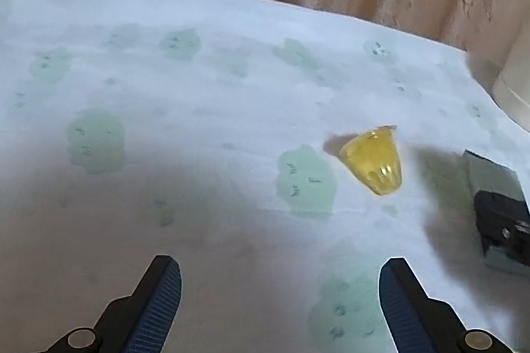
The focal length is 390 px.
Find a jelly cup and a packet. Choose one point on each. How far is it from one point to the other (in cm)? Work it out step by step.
Jelly cup: pixel (373, 160), depth ≈ 27.4 cm
Packet: pixel (495, 176), depth ≈ 31.4 cm
Difference in the image plane ≈ 13.2 cm
Depth difference = 31.4 − 27.4 = 4.0 cm
Straight-line distance = √(difference in the image plane² + depth difference²) = √(13.2² + 4.0²) = 13.8 cm
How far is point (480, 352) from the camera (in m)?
0.069
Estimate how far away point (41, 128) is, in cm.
25.2
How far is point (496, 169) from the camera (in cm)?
32.4
